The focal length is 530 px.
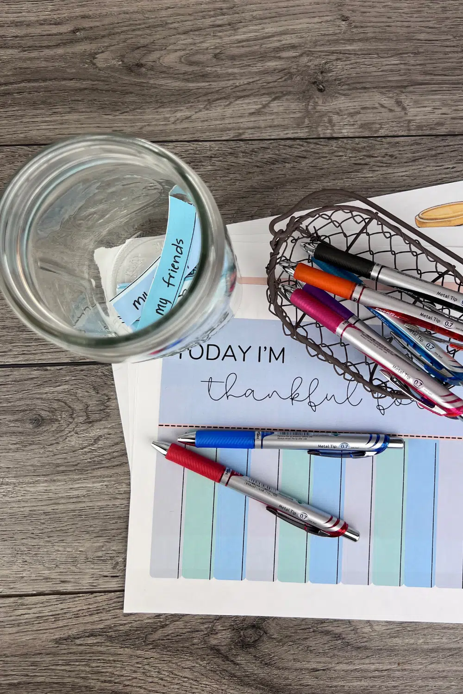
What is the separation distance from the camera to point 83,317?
14.1 inches

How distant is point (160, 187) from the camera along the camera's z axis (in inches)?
13.6

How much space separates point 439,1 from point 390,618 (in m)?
0.51

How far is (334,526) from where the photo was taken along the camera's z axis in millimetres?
432

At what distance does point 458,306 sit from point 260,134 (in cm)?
21

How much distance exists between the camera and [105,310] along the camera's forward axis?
0.38 meters

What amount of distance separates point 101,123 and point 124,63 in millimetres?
56

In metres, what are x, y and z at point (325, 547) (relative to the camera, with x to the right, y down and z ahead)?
(0.08, 0.17, 0.44)

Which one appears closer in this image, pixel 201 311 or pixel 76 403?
pixel 201 311

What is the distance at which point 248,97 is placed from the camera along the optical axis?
44cm

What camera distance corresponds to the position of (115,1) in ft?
1.47

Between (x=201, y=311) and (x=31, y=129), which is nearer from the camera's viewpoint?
(x=201, y=311)

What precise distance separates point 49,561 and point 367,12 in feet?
1.75

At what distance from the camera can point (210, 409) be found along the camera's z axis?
1.45ft

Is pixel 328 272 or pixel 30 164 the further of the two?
pixel 328 272

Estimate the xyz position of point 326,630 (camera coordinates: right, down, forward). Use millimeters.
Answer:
(79, 236, 442)

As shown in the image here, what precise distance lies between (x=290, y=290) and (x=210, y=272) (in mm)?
160

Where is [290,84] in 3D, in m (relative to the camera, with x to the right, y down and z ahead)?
(0.05, -0.22, 0.44)

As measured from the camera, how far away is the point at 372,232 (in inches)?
17.1

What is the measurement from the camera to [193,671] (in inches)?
17.5

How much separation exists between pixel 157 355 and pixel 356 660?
1.05 feet
